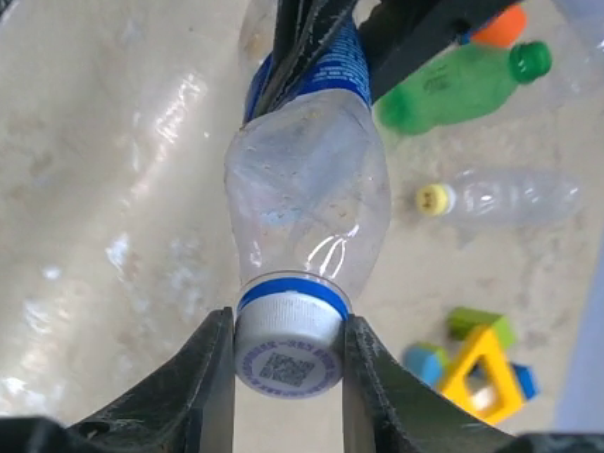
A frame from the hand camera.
If the white cap at (289, 334) and the bottle at (486, 197) were slid sideways until both sat on one line of sight from the camera, which would be hidden behind the other, the bottle at (486, 197) or the white cap at (289, 334)?
=> The bottle
If the photo is trimmed a little at a time from the top, which of the white cap at (289, 334) or the yellow cap at (432, 197) gets cut off first?
=> The yellow cap
From the camera's view, the space between the green cap at (530, 56) and the yellow cap at (432, 197) lies on which side of the yellow cap at (432, 197), left or right?
=> Right
Are both of these false from the camera's view: 'the green cap at (530, 56) is left of the gripper' and 'the gripper is right of the green cap at (530, 56)'?
=> Yes
In a left-right flipped copy of this picture, which side would the green block at (463, 320) be on relative to the white cap at (289, 334), left or right?
=> Left
If a robot misplaced the bottle at (486, 197) onto the white cap at (289, 334)'s location, which direction in the image fixes it, right or left?
=> Right
